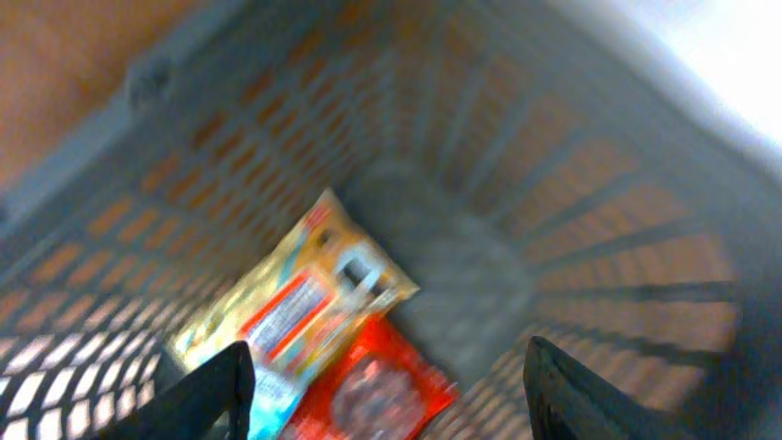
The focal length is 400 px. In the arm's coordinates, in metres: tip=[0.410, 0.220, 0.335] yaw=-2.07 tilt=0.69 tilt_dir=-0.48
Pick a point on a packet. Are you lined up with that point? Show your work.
Packet: at (375, 397)
Going straight down, the gripper lands at: (396, 328)
Offset right in the image ≈ -0.018 m
Offset up in the image ≈ -0.059 m
Image right, in the arm's axes = (cos(yaw), sin(yaw)) = (cos(-2.07), sin(-2.07)) = (-0.479, -0.878)
Image up, in the arm's axes = (-sin(yaw), cos(yaw)) = (0.878, -0.479)
Move = offset right * image right + offset up * image up = -0.018 * (-0.479, -0.878) + (-0.059) * (0.878, -0.479) = (-0.043, 0.044) m
Goal = tip + move = (0.410, 0.220) + (-0.043, 0.044) = (0.367, 0.264) m
Distance to move = sqrt((-0.043)^2 + 0.044^2) = 0.062 m
Lined up (within 0.02 m)? 0.062 >= 0.02, so no
